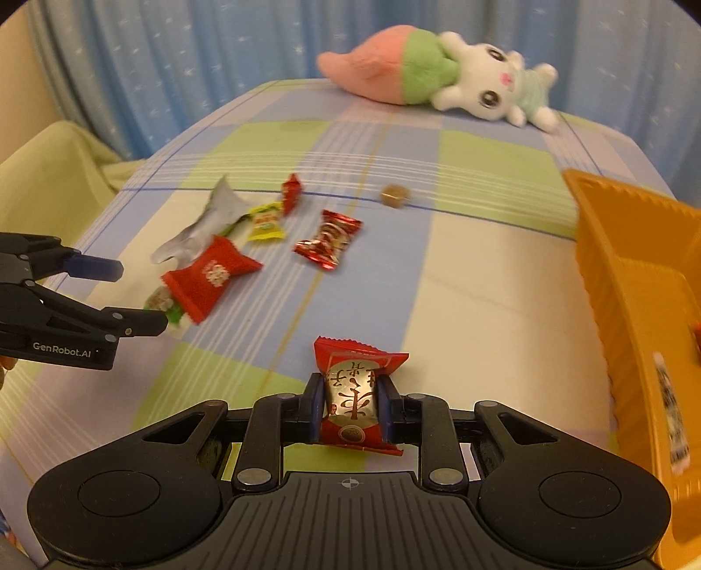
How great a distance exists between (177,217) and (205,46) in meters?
0.67

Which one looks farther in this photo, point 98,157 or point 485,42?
point 98,157

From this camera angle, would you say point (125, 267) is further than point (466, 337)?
Yes

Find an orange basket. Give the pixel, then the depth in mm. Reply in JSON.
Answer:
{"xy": [613, 263], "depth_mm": 142}

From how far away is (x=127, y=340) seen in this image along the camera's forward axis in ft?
0.71

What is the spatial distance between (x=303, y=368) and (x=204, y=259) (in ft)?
0.35

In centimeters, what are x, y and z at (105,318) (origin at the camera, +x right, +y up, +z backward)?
(-14.1, -0.8, -15.2)

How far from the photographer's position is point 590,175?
197 millimetres

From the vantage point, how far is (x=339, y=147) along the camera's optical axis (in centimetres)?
35.2

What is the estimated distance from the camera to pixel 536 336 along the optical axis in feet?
0.63

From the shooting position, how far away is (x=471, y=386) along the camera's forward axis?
0.18 m

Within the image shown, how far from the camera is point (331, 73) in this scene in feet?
1.48

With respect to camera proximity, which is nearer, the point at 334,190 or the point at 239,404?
the point at 239,404

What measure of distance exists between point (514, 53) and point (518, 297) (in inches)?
15.71

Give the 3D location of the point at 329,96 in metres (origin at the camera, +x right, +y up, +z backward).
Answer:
(-0.033, 0.353, -0.481)

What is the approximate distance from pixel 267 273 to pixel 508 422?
20.3 centimetres

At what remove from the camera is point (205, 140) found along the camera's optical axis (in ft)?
1.37

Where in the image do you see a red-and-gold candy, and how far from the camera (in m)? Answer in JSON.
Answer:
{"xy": [350, 401], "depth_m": 0.129}

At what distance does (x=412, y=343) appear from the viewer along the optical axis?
0.20 meters
